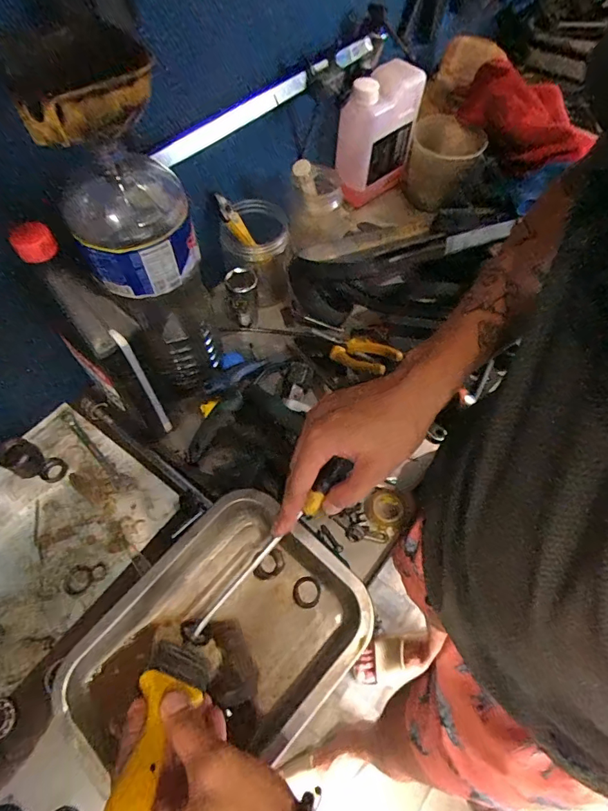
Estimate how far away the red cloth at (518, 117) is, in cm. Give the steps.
Endpoints: (485, 63), (576, 161)
Physical size ~ 20.1 cm
Size in the image = sqrt((576 - 485)**2 + (161 - 63)**2) = 134 px
Focal length ~ 450 px
Depth = focal length * physical size / size in the image = 450 * 20.1 / 134 = 67.5 cm
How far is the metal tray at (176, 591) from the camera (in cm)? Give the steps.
Endpoints: (332, 551), (96, 793)
Physical size ~ 30.3 cm
Size in the image = sqrt((332 - 96)**2 + (793 - 551)**2) = 338 px
Depth = focal length * physical size / size in the image = 450 * 30.3 / 338 = 40.3 cm
